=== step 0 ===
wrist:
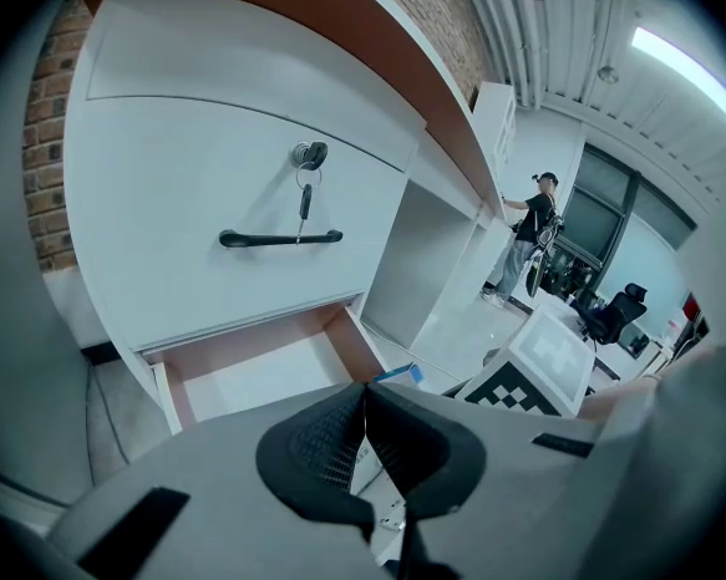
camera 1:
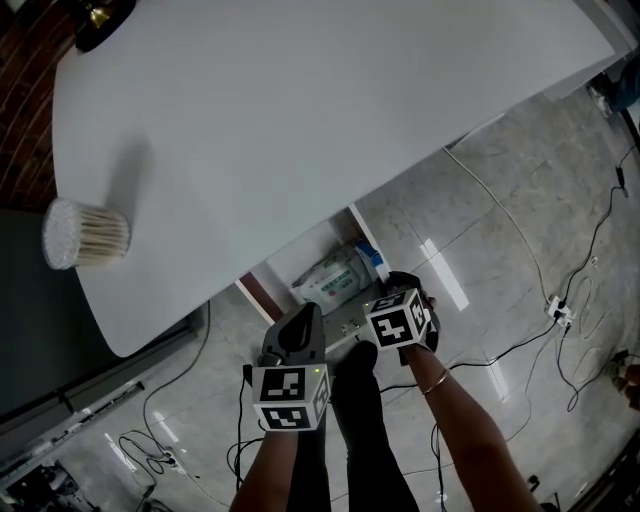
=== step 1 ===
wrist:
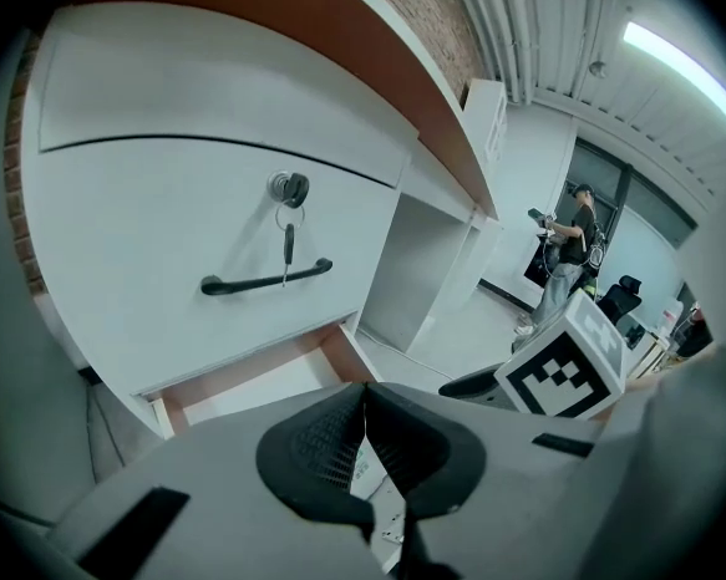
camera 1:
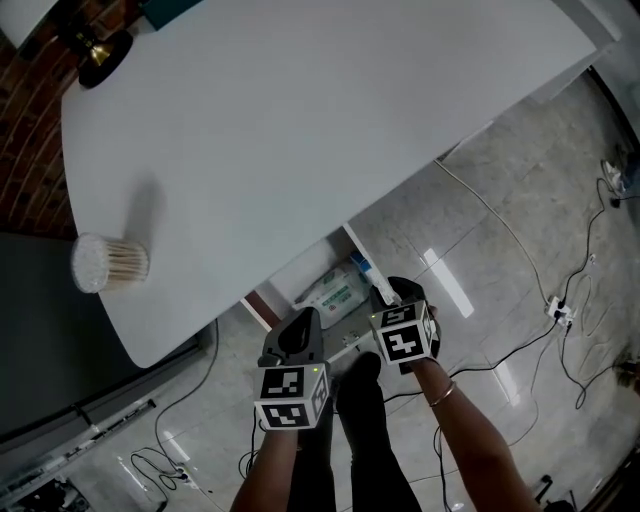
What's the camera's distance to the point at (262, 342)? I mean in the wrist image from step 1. Roughly 20.2 cm
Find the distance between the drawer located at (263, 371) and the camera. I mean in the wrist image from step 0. Roughly 27.0 cm
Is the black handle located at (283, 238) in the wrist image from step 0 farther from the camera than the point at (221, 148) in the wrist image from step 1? Yep
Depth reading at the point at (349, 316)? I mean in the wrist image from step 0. Roughly 33.1 cm
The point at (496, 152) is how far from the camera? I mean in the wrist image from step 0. Roughly 118.3 cm
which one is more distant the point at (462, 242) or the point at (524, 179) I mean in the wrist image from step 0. The point at (524, 179)
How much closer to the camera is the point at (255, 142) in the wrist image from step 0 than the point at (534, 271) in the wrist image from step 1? 194.2 cm
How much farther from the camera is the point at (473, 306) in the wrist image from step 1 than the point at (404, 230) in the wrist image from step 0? 90.2 cm
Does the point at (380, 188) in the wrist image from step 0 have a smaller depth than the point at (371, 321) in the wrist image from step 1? Yep
